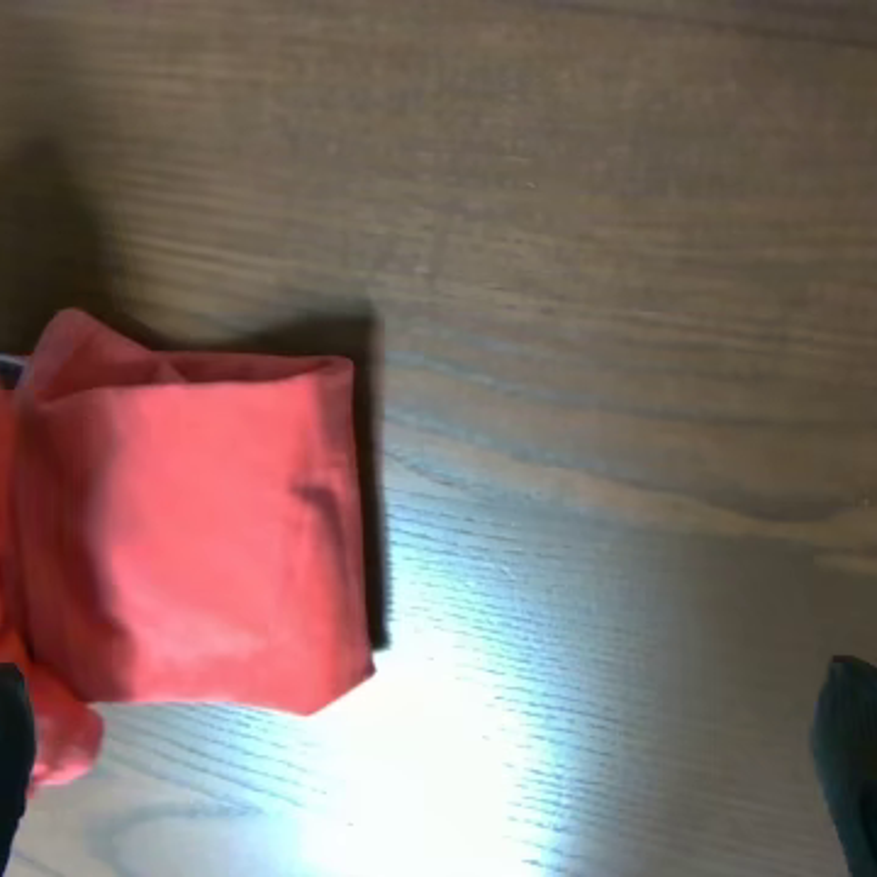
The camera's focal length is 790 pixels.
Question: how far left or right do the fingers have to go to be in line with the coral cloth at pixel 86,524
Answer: 5.7 inches left.

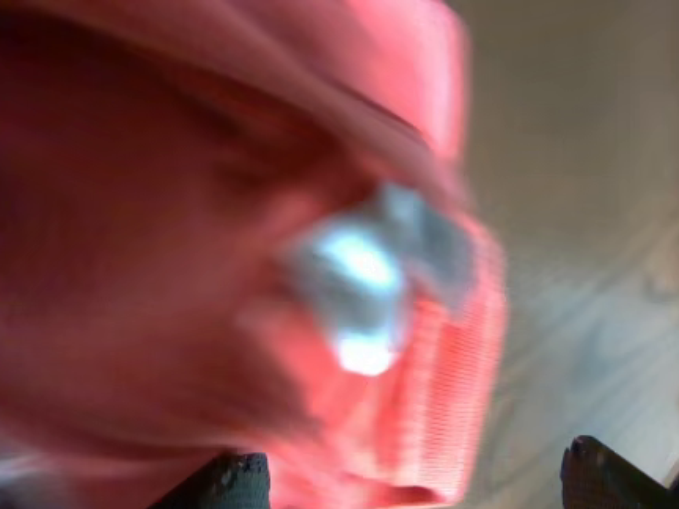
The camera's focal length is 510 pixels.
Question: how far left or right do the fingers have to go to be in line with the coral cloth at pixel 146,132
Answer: 2.8 inches left.

